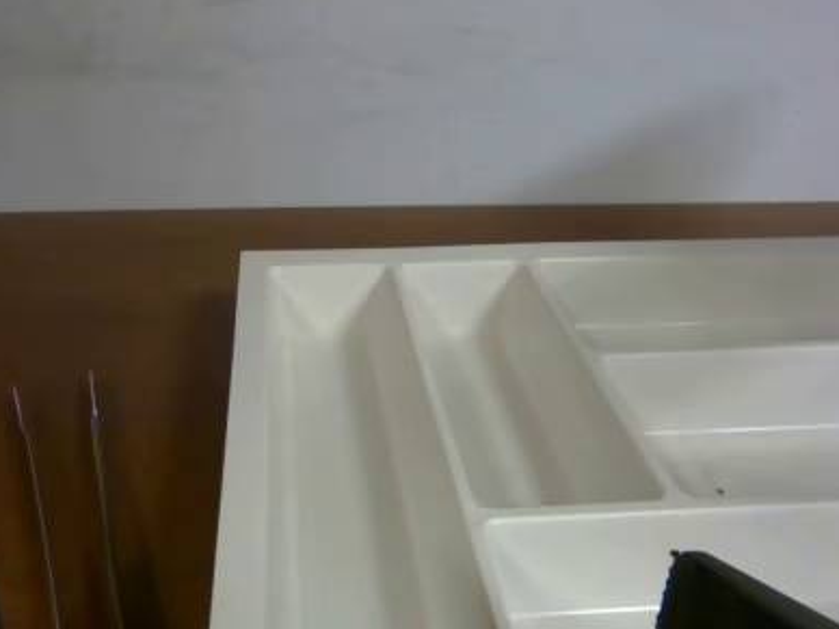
Does moving the thin steel utensil handle at pixel x=96, y=418 to the image centre require increasing its x-coordinate? yes
Which way, left or right, should you tell someone standing in front of the camera and facing it to turn so the thin metal utensil at pixel x=27, y=444 is straight ahead? right
